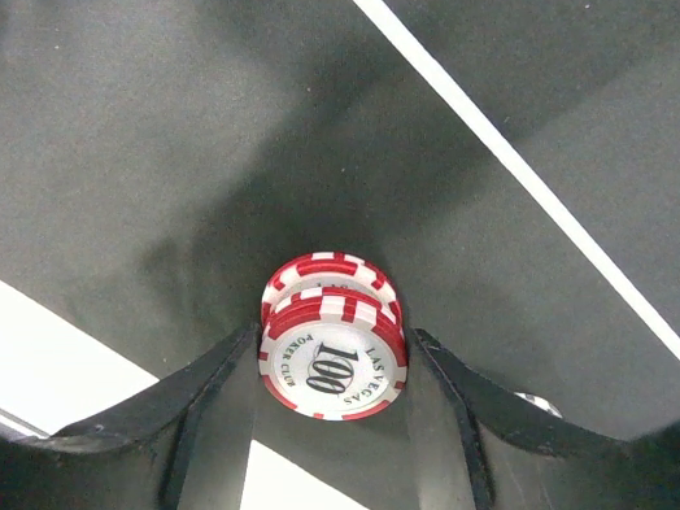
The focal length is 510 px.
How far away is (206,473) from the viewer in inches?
3.41

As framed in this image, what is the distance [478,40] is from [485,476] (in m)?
0.09

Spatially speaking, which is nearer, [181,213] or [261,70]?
[261,70]

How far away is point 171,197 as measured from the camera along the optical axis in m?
0.14

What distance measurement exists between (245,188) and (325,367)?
0.05 metres

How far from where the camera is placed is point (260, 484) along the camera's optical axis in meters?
0.20

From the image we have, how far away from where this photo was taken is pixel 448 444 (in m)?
0.09

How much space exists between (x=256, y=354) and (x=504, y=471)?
8.5 cm

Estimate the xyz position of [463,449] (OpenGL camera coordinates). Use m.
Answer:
(0.019, -0.030, -0.078)

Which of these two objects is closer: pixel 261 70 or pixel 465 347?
pixel 261 70

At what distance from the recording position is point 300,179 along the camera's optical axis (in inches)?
5.10

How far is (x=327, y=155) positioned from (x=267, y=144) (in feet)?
0.05

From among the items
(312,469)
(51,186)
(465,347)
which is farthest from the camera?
(312,469)

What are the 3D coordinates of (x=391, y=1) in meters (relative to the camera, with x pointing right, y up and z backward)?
(0.011, 0.052, -0.107)

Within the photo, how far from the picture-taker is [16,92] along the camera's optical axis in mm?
122

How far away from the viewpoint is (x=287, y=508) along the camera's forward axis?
0.21 m

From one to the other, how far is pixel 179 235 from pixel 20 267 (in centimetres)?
5.3

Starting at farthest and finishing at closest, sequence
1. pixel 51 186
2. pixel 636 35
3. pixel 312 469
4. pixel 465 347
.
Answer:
pixel 312 469 > pixel 465 347 > pixel 51 186 > pixel 636 35

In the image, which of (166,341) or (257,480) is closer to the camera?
(166,341)

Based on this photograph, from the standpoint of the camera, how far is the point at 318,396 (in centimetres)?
14.0

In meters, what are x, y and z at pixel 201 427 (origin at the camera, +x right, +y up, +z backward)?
(-0.023, -0.028, -0.083)

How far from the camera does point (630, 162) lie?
12.2 cm
